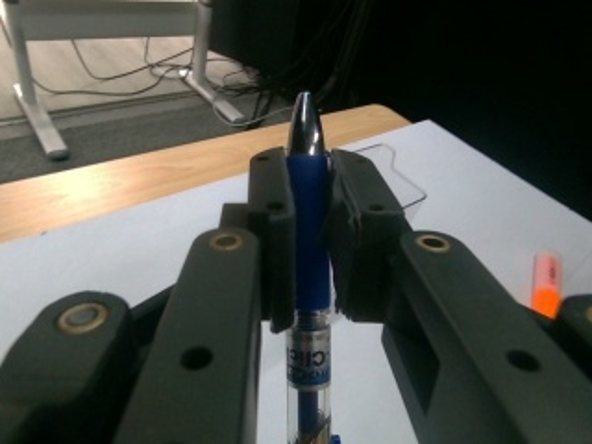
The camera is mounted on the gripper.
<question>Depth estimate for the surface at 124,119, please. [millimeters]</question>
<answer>1610 mm</answer>
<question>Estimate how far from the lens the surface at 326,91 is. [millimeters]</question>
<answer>1617 mm</answer>
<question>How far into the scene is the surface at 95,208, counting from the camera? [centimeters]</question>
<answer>38.1 cm</answer>
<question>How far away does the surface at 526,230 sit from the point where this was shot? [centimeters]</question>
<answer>50.9 cm</answer>
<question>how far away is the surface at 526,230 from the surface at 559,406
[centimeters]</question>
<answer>52.7 cm</answer>
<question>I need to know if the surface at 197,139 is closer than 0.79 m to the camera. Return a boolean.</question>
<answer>False</answer>
